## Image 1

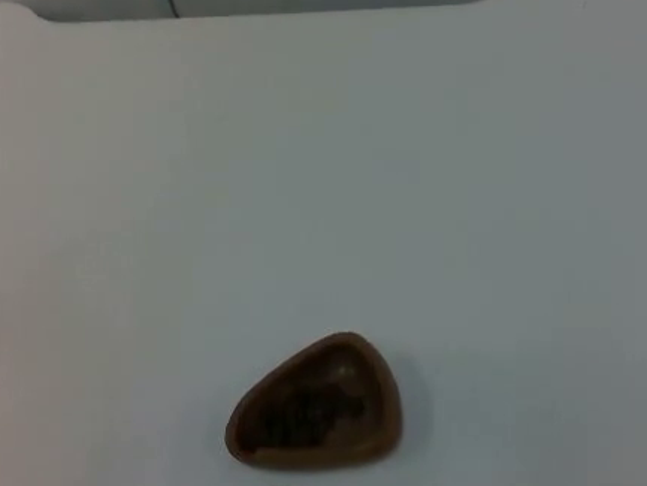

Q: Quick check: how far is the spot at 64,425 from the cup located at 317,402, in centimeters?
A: ~14.9 centimeters.
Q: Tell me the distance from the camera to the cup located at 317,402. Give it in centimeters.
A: ~49.6 centimeters.
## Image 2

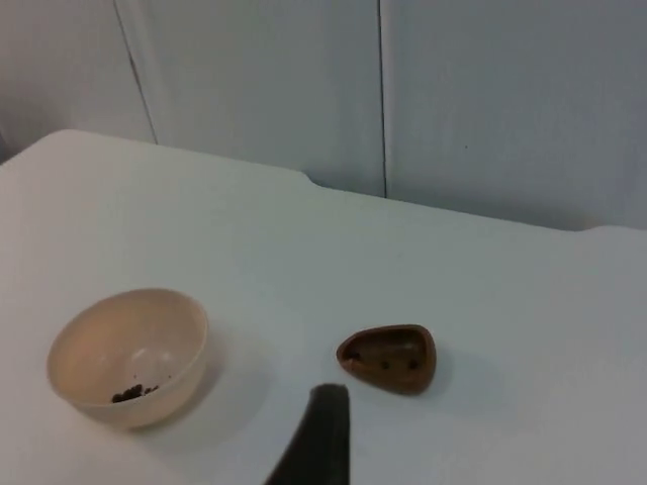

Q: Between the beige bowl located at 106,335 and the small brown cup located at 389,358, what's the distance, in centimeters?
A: ~28.3 centimeters.
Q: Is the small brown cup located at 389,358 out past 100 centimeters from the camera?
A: No.
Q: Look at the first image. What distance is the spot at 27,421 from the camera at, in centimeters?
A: ~53.2 centimeters.
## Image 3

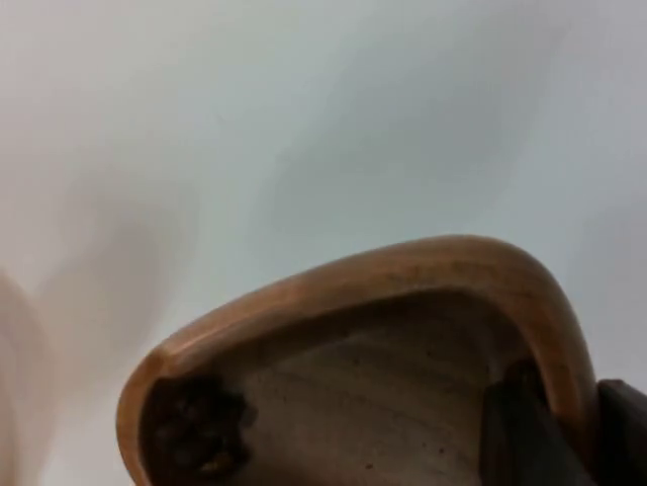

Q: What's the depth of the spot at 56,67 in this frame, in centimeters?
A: ~34.1 centimeters.
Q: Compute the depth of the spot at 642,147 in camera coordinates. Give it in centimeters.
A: ~30.9 centimeters.
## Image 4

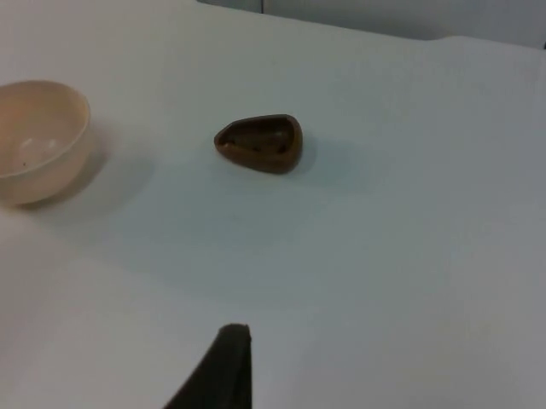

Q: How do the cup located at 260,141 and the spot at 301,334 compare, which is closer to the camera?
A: The spot at 301,334.
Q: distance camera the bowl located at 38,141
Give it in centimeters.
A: ~57.6 centimeters.
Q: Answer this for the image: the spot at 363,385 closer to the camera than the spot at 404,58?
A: Yes.
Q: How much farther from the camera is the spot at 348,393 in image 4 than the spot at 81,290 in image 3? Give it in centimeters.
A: 6.3 centimeters.
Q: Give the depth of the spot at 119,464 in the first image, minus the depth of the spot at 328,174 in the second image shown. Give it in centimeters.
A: -39.4 centimeters.
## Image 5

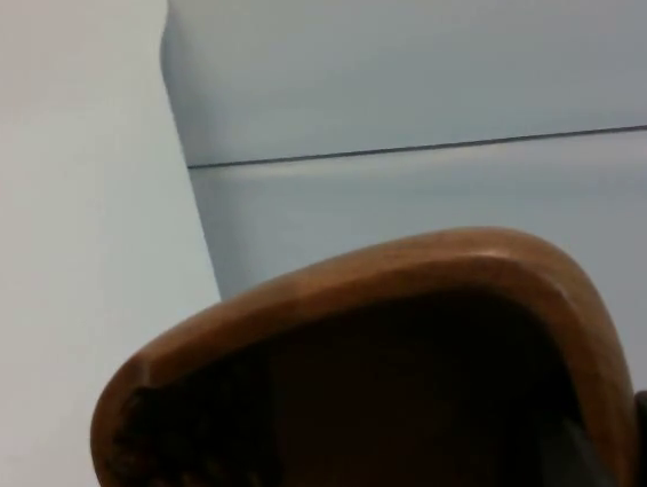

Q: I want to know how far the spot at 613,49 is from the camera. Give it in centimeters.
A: ~40.8 centimeters.
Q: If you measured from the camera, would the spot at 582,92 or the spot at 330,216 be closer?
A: The spot at 582,92.
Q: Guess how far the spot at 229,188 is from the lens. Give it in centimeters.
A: ~58.5 centimeters.
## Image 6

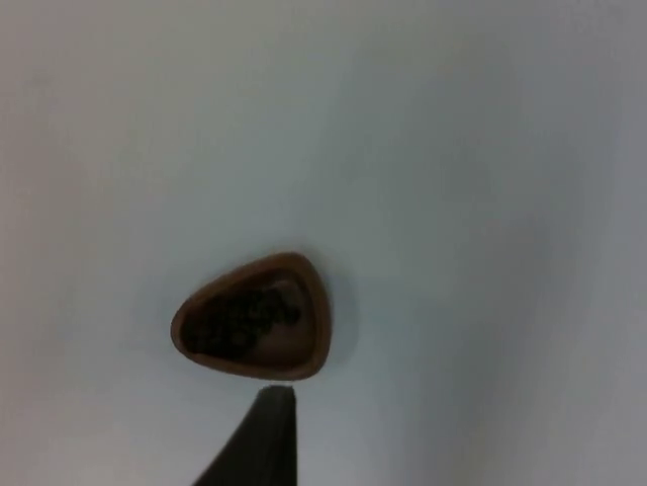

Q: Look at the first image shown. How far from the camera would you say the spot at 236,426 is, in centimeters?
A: ~48.0 centimeters.
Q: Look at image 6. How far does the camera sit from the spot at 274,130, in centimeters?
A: ~40.9 centimeters.
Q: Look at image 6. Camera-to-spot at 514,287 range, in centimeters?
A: ~38.2 centimeters.
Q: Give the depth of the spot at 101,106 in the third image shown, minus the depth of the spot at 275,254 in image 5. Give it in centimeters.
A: -25.1 centimeters.
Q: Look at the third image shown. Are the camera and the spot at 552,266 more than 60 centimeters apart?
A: No.
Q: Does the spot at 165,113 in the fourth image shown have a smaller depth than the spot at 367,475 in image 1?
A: No.
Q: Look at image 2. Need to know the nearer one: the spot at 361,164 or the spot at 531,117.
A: The spot at 531,117.
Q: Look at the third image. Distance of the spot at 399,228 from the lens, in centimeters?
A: ~31.5 centimeters.
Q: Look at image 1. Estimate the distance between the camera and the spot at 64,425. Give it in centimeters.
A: ~52.5 centimeters.
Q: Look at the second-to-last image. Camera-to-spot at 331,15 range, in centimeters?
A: ~48.1 centimeters.
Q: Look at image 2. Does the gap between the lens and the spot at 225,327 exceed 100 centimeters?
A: No.
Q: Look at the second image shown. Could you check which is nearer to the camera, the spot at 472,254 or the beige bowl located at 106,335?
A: The beige bowl located at 106,335.
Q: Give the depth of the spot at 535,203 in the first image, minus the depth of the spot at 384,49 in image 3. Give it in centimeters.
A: 23.2 centimeters.
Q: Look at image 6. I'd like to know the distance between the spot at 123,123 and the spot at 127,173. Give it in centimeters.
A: ~3.5 centimeters.
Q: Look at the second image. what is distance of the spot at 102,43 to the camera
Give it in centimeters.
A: ~91.7 centimeters.
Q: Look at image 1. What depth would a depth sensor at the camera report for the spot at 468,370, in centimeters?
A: ~49.6 centimeters.
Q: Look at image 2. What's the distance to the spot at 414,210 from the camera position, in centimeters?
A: ~81.3 centimeters.
